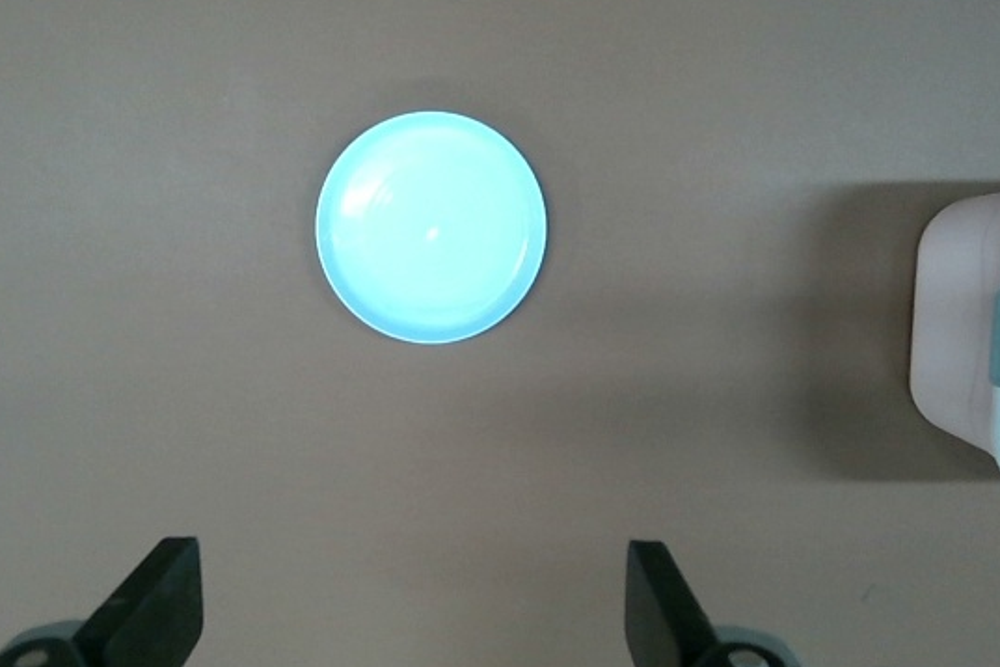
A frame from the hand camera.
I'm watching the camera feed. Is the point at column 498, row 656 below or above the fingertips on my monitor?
below
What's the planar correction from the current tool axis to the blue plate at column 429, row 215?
left by 1.4cm, then up by 10.0cm
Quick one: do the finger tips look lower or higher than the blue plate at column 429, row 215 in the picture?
lower
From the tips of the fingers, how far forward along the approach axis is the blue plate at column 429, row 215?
about 43.6cm
